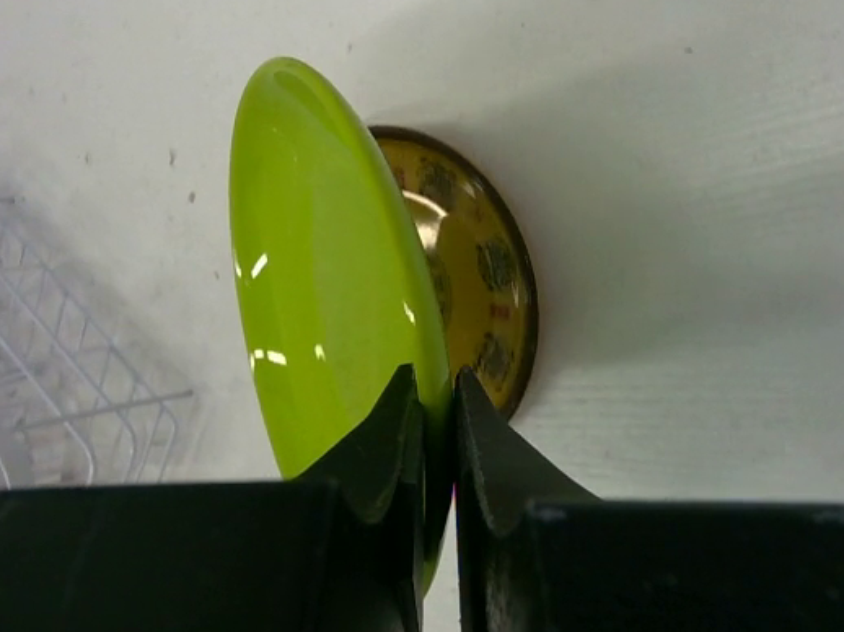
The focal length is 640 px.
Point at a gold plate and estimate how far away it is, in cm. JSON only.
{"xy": [479, 276], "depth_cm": 26.1}
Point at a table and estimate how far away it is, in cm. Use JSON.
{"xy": [725, 129], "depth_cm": 20.8}
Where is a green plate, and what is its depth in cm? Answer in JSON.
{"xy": [325, 259], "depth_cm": 20.9}
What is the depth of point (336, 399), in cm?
22.2
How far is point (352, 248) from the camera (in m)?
0.19
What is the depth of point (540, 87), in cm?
24.0
